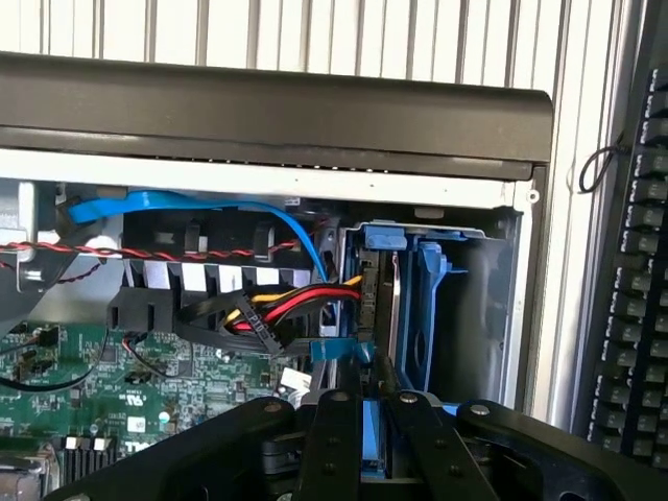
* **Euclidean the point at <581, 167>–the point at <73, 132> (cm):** 34.7
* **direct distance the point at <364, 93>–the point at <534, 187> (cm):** 7.4
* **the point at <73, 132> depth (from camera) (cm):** 15.3
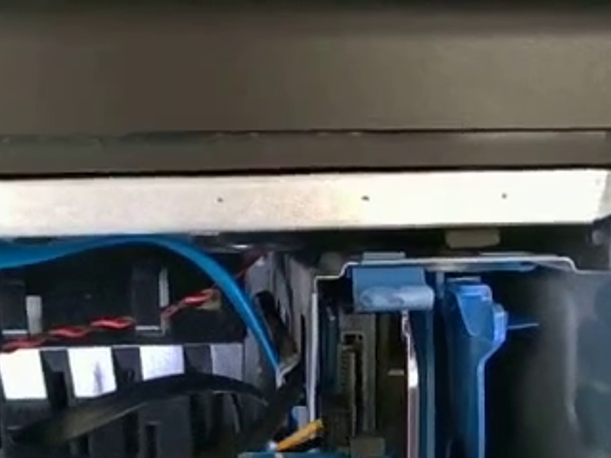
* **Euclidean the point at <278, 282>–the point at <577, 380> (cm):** 8.8
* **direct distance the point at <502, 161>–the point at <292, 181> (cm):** 4.3
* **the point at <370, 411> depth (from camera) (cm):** 17.1
